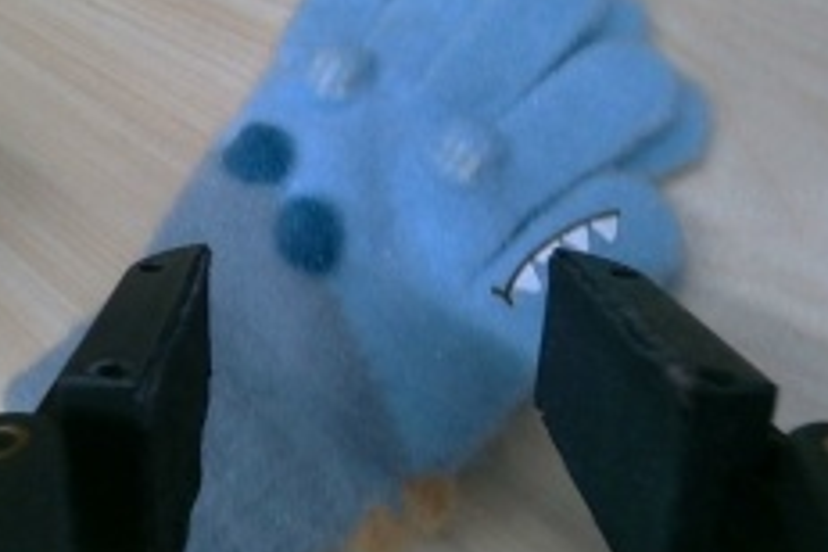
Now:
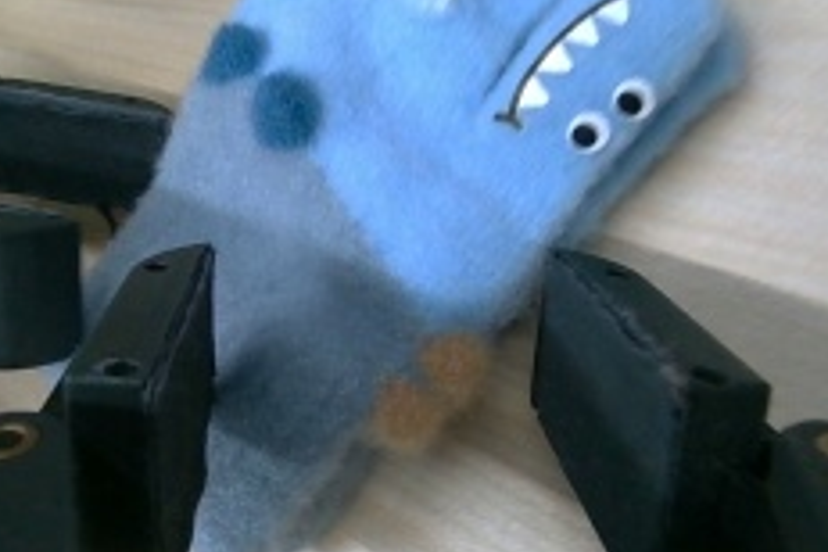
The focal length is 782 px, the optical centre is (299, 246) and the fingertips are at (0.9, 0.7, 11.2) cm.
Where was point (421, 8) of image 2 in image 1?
[445, 170]
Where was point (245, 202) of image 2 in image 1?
[251, 300]
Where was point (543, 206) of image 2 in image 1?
[518, 375]
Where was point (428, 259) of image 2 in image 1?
[423, 407]
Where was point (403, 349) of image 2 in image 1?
[390, 483]
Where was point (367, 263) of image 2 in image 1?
[369, 399]
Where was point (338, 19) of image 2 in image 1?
[366, 152]
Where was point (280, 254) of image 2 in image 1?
[284, 363]
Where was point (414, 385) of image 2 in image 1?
[392, 515]
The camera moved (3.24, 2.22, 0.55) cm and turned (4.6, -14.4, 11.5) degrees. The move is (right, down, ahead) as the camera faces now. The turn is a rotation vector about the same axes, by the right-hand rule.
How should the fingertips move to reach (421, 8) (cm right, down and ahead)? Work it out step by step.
Match in image 1: (445, 170)
Lens distortion: small
With the camera's turn undone = (445, 170) rotated by (-4.6, 14.4, -11.5) degrees = (646, 179)
Shift in x = 646 - 421 = 225 px
Pixels from centre = 646 - 299 = 347 px
Depth = (focal length * move right - pixels from centre * move ahead) / shift = (782 * 3.24 - 347 * 0.55) / 225 = (2533.68 - 190.85) / 225 = 2342.83 / 225 = 10.4 cm
Right of the camera = (x - centre x) * depth / focal length = (421 - 299) * 10.4 / 782 = 1.6 cm
Down from the camera = (y - centre y) * depth / focal length = (8 - 246) * 10.4 / 782 = -3.2 cm
From the fingertips = (right, down, depth) - fingertips = (1.6, -3.2, 10.4) - (0.9, 0.7, 11.2) = (0.7, -3.9, -0.8) cm
Between the fingers? no
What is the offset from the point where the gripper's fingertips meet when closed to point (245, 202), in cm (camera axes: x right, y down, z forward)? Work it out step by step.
Match in image 1: (251, 300)
Lens distortion: small
With the camera's turn undone = (251, 300) rotated by (-4.6, 14.4, -11.5) degrees = (467, 354)
Shift in x = 467 - 245 = 222 px
Pixels from centre = 467 - 299 = 168 px
Depth = (focal length * move right - pixels from centre * move ahead) / shift = (782 * 3.24 - 168 * 0.55) / 222 = (2533.68 - 92.4) / 222 = 2441.28 / 222 = 11.0 cm
Right of the camera = (x - centre x) * depth / focal length = (245 - 299) * 11.0 / 782 = -0.8 cm
Down from the camera = (y - centre y) * depth / focal length = (202 - 246) * 11.0 / 782 = -0.6 cm
From the fingertips = (right, down, depth) - fingertips = (-0.8, -0.6, 11.0) - (0.9, 0.7, 11.2) = (-1.7, -1.3, -0.2) cm
Between the fingers? maybe
